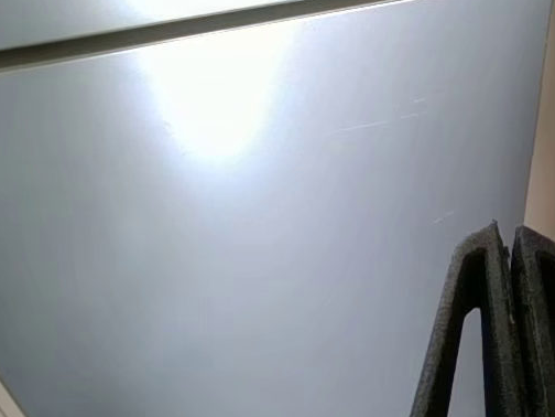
Who is nearer to the camera, pixel (239, 296) or pixel (376, 372)? Answer in JSON.
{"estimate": "pixel (239, 296)"}

Distance between the bottom door panel located at (204, 247) and pixel (312, 220) please
Report lengths in centimeters. Answer in JSON.
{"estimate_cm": 11.1}

how far apart pixel (239, 296) and pixel (41, 369)
Report lengths in centimeters. Answer in JSON.
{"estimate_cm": 20.9}

